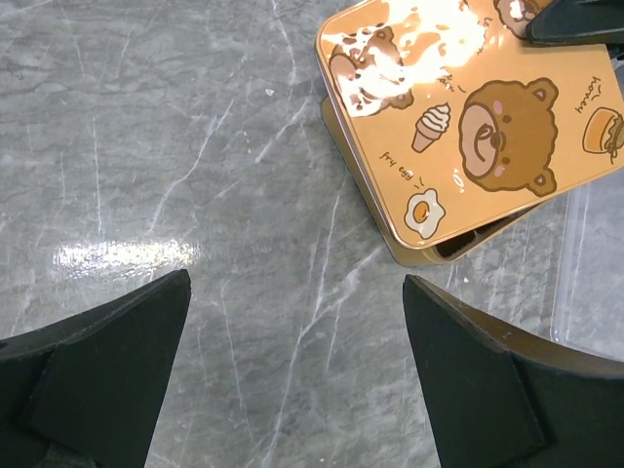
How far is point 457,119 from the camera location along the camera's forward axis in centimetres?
27.0

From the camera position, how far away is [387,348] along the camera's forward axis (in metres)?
0.337

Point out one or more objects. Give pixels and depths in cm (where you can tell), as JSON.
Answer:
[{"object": "lid", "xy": [469, 108], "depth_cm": 26.9}, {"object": "clear plastic tray", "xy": [590, 263]}]

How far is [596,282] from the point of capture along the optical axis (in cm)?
42.8

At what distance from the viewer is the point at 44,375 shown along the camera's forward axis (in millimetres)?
69

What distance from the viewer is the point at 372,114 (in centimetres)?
27.3

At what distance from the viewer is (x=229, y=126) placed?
0.321 m

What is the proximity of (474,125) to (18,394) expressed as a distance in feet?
0.935

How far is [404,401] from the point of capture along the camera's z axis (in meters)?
0.335

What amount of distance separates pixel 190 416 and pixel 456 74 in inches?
12.35

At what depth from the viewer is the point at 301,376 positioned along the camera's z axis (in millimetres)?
310

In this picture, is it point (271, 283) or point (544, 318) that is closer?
point (271, 283)

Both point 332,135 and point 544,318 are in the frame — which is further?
point 544,318

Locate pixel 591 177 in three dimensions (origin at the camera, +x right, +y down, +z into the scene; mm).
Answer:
(200, -42, 269)

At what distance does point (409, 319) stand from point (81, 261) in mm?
242

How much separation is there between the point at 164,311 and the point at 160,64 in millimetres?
260

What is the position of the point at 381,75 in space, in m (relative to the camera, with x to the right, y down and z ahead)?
(0.051, -0.114, 0.270)
